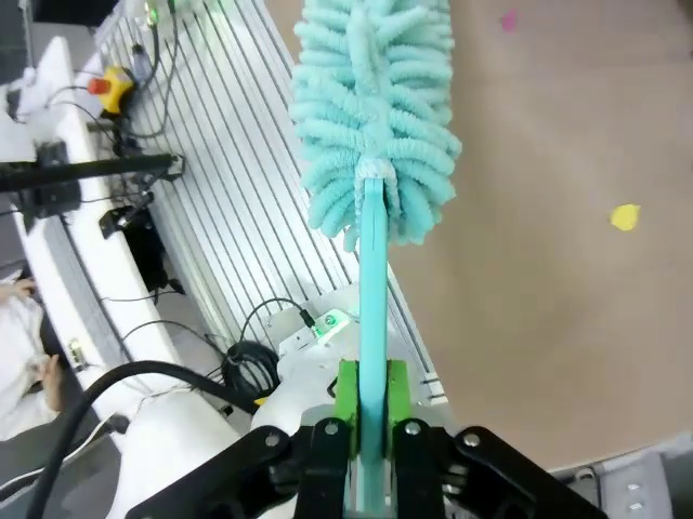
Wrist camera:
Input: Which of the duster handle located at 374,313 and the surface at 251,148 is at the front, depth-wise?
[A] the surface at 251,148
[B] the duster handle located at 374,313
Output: B
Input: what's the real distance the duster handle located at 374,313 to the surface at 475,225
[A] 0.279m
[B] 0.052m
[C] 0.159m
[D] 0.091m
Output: A
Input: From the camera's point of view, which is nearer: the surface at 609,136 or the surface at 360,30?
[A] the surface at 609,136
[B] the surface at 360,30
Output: B
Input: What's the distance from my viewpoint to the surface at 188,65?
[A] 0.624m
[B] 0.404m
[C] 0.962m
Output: A
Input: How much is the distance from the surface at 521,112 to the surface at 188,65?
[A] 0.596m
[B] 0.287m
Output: A
